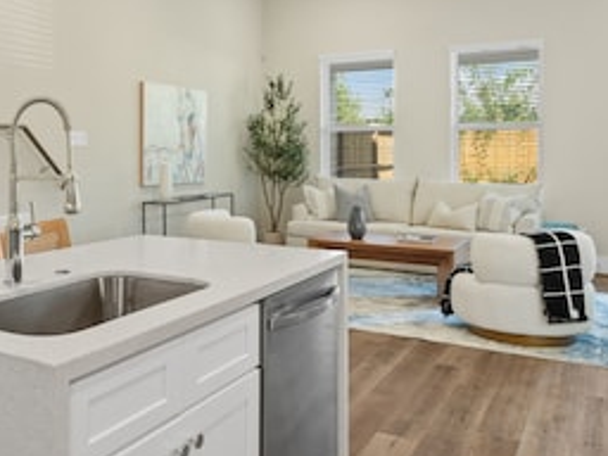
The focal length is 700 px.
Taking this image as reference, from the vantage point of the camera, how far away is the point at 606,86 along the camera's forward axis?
281 inches

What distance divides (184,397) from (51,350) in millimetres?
427

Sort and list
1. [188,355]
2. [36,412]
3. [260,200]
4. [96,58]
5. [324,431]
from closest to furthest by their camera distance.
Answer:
[36,412] < [188,355] < [324,431] < [96,58] < [260,200]

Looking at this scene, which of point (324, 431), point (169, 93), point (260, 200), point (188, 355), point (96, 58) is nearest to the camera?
point (188, 355)

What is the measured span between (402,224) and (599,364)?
307 cm

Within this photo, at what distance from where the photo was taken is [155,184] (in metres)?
6.13

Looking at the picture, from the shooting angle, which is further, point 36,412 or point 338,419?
point 338,419

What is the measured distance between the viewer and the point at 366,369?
4.09 m

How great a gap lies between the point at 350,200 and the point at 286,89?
170cm

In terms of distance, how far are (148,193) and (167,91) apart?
3.18 feet

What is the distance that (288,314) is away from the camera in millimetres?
2069

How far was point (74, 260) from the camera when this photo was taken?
2191mm

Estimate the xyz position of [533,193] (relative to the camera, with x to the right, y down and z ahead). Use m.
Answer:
(2.02, -0.36, 7.22)

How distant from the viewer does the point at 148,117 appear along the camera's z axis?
5945mm

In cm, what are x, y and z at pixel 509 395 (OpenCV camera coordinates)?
(94, 79, 386)

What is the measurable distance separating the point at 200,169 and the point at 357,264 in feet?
5.75

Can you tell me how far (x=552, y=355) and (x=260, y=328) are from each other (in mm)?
3061

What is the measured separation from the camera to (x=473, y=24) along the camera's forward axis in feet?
24.5

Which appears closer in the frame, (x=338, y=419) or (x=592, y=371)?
(x=338, y=419)

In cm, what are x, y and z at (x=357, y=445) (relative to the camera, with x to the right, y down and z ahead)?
(18, 88, 312)

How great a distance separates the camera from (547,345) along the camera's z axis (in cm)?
473

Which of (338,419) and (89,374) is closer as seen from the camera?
(89,374)

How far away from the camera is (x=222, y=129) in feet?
24.3
